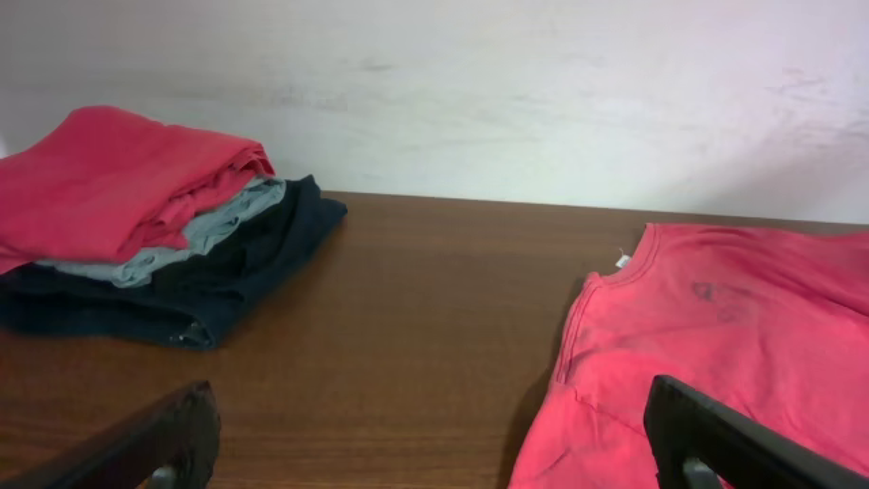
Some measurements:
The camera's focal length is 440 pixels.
Query: Which way should the wrinkled cloth located at (56,303) slide to get closer to the centre of the photo, right or left?
Result: right
Query: Is there more horizontal room between the wrinkled cloth located at (56,303) and the right edge of the photo than between it and the left edge?
Result: yes
Query: Of the two sideways gaps around the grey garment located at (209,228), is the gap to the left border the smaller one?
Result: yes
Query: Swinging the camera to the left, is the grey garment located at (209,228) lost from view earlier or later than the middle of the current shot?
Result: later
